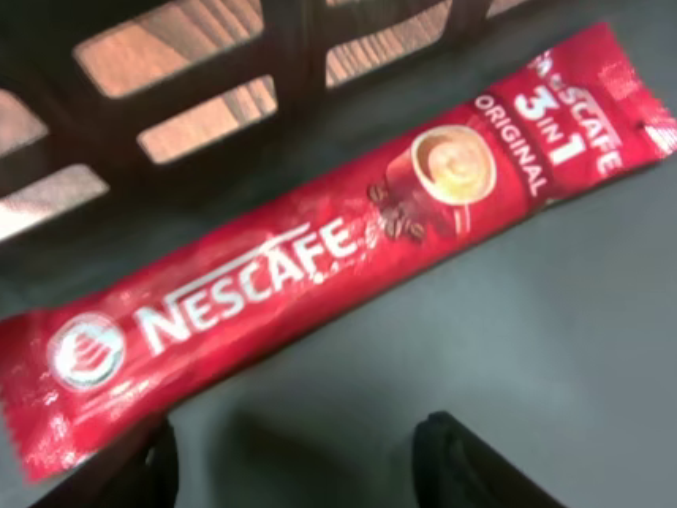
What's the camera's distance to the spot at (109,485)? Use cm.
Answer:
Approx. 6.4 cm.
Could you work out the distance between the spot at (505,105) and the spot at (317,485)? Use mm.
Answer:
Approx. 91 mm.
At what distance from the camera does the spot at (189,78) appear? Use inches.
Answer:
Approx. 3.1 in.
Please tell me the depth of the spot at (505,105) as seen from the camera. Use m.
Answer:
Approx. 0.115 m.
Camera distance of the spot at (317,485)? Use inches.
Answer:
Approx. 4.3 in.
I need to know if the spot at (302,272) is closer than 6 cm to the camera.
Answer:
Nope.
